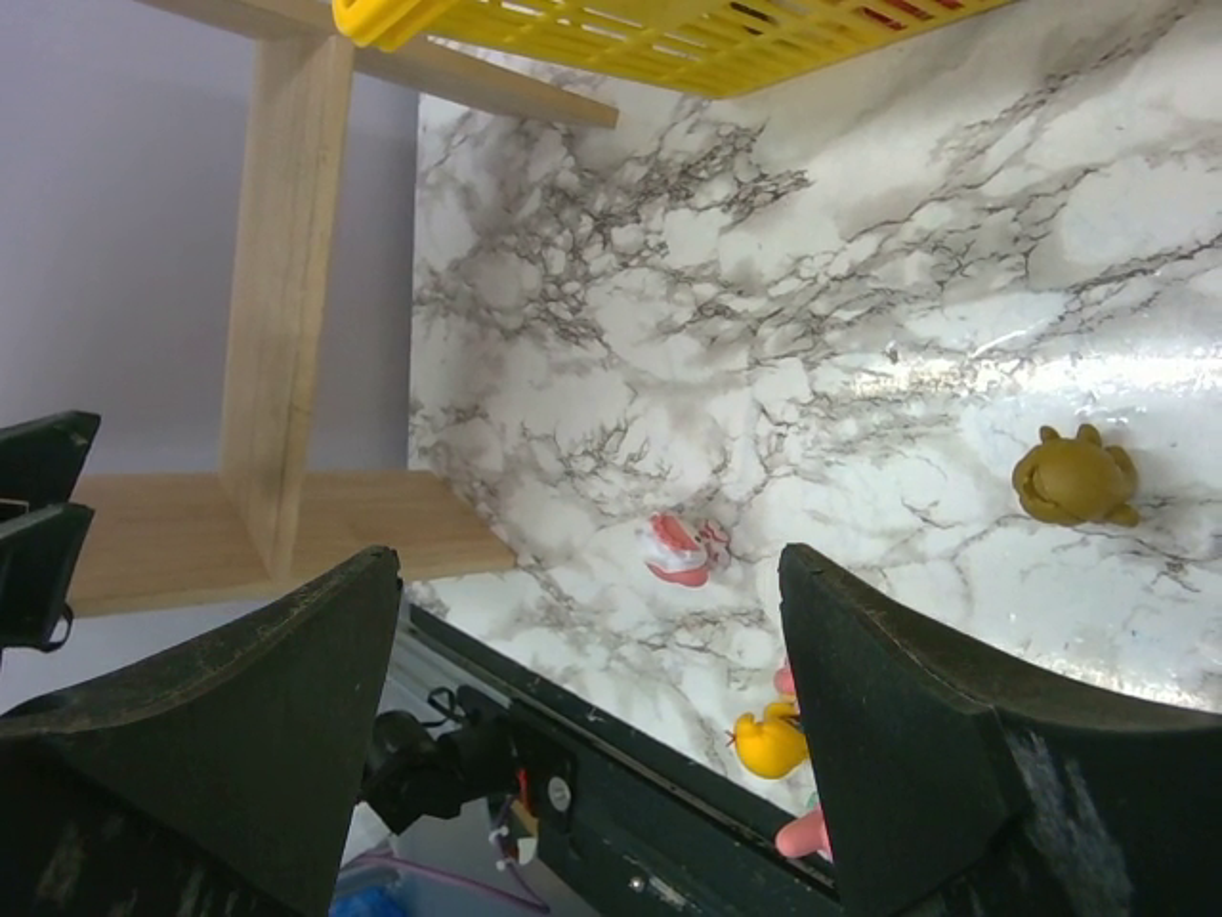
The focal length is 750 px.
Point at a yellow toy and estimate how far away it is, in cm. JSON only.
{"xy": [1072, 482], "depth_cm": 28.6}
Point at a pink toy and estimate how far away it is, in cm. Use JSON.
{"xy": [684, 553], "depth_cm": 45.2}
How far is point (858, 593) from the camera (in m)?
0.113
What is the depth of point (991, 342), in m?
0.358
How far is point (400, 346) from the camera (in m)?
0.884
